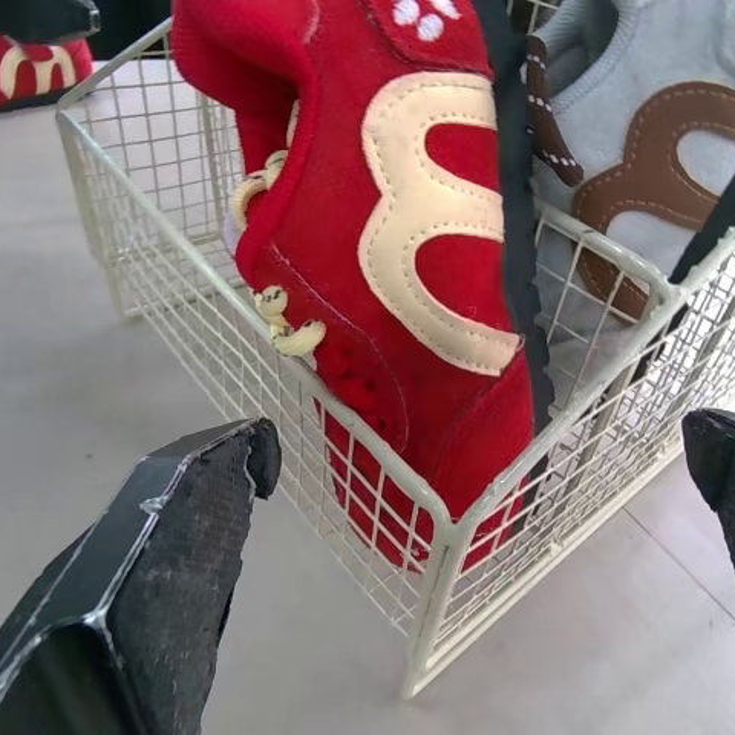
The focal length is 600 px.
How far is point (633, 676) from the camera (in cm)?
21.4
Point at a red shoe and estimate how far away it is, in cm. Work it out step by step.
Position in the image: (371, 245)
Endpoints: (237, 266), (532, 242)
Size in the image = sqrt((532 - 237)^2 + (266 - 242)^2) = 296 px
True size ≈ 6.8 cm
Depth = focal length * true size / size in the image = 600 * 6.8 / 296 = 13.8 cm
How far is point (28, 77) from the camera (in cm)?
47.6
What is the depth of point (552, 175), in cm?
15.2
